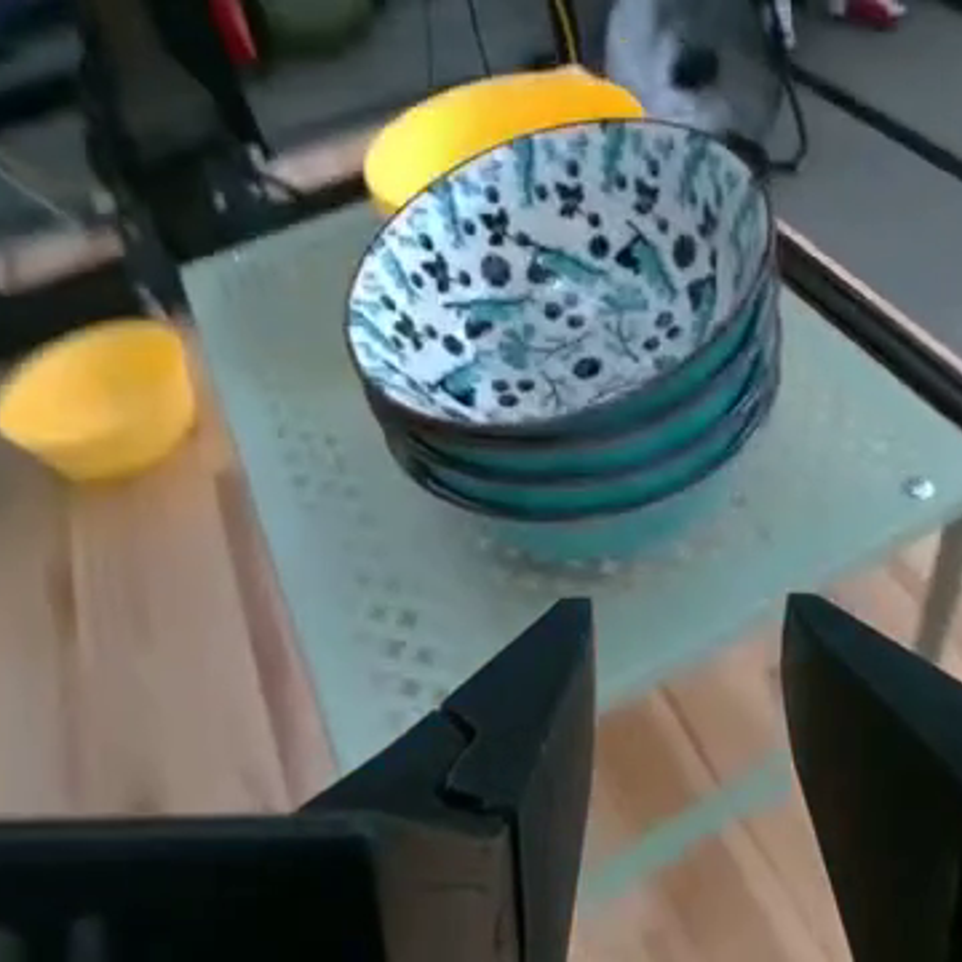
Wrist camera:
> Can you tell me how I should move the hand, sideways, vertically and forward or back, to get to the top patterned bowl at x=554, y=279? A rough figure will do.
Left 1 inch / up 1 inch / forward 8 inches.
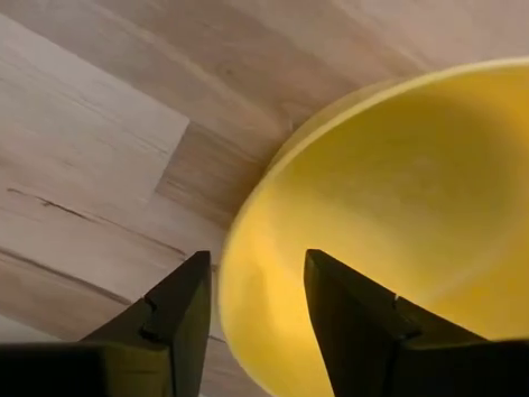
> Can you tell me how I should move the hand, sideways, vertically and forward or back, to get to the yellow bowl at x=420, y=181? A rough figure will do.
Right 2 inches / up 1 inch / forward 1 inch.
